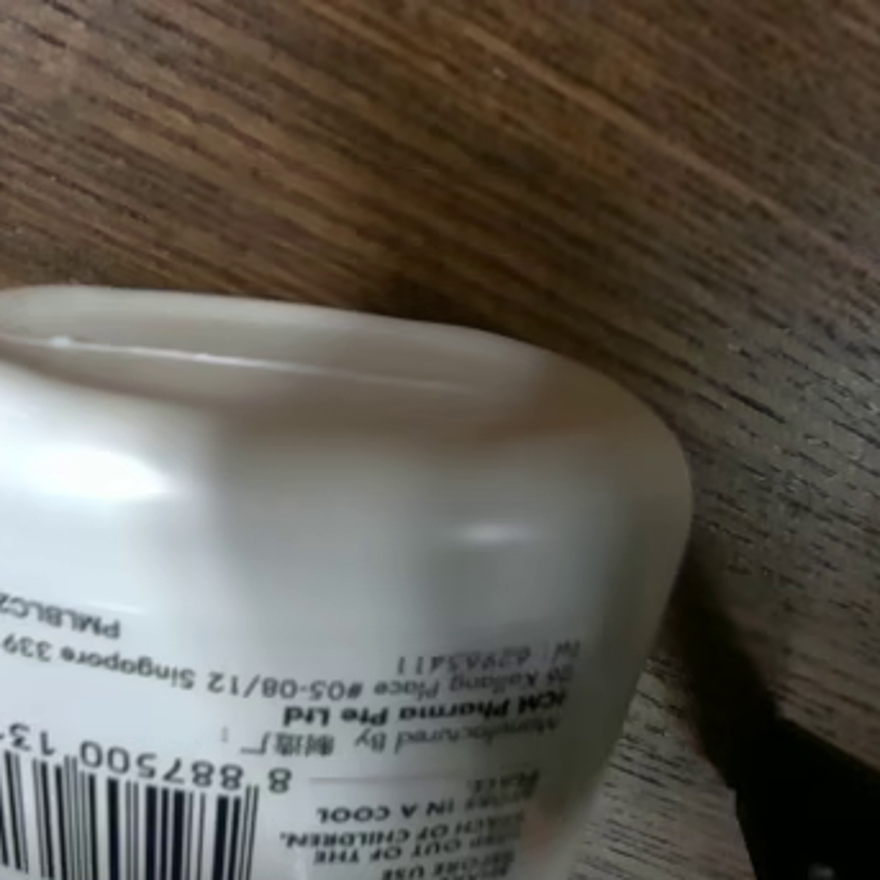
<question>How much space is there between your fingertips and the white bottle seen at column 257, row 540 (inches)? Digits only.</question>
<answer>2.0</answer>
